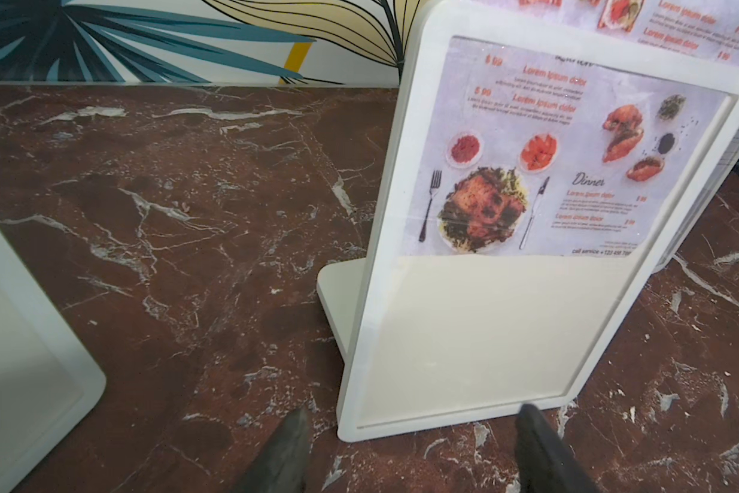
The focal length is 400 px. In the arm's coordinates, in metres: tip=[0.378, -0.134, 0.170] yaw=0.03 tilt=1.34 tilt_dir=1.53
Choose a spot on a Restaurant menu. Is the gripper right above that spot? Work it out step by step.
Restaurant menu: at (562, 142)
Going straight down, the gripper lands: below the picture
Error right in the picture ≈ 0.059 m
Error up in the picture ≈ 0.101 m
Picture right, in the arm's axes = (cos(yaw), sin(yaw)) = (cos(0.03), sin(0.03)) = (1.000, 0.030)
Picture up, in the arm's axes = (-sin(yaw), cos(yaw)) = (-0.030, 1.000)
Move = error right × picture right + error up × picture up = 0.059 × (1.000, 0.030) + 0.101 × (-0.030, 1.000) = (0.056, 0.103) m
Goal = tip + move = (0.378, -0.134) + (0.056, 0.103) = (0.434, -0.031) m
Length of the move = √(0.056² + 0.103²) = 0.117 m
Lined up (within 0.02 m)? 0.117 ≥ 0.02, so no
